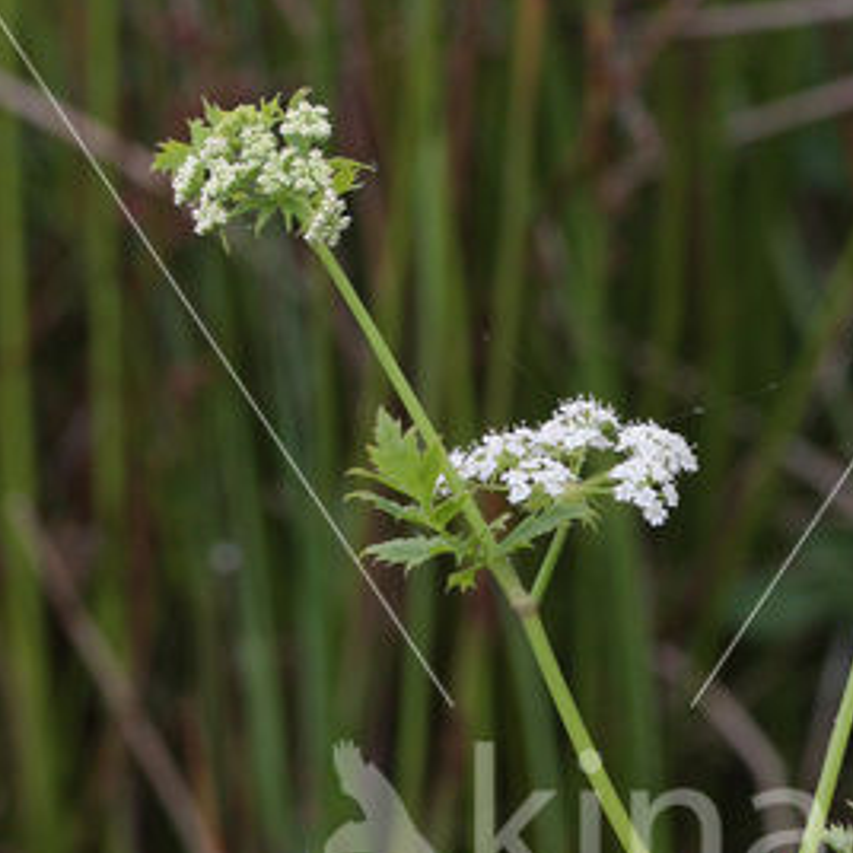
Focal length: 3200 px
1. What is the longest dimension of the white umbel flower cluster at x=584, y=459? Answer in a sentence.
The physical length of the white umbel flower cluster at x=584, y=459 comes to roughly 41 millimeters.
